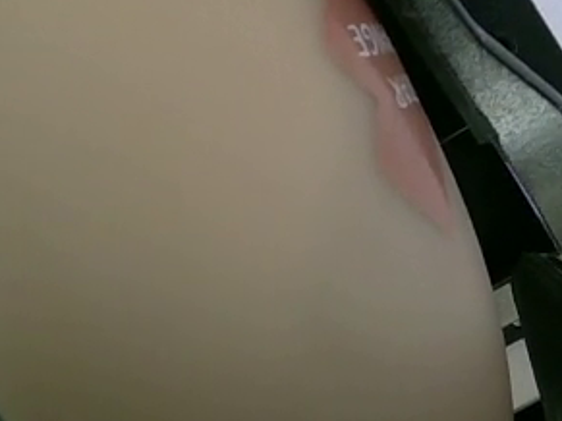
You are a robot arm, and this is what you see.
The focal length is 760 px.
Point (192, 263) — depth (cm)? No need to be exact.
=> 8 cm
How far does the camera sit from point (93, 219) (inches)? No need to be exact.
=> 3 in
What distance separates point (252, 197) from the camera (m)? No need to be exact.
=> 0.08 m
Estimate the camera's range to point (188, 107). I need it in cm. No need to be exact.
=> 8 cm
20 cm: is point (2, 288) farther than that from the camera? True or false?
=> false
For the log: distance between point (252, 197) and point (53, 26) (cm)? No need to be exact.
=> 3 cm
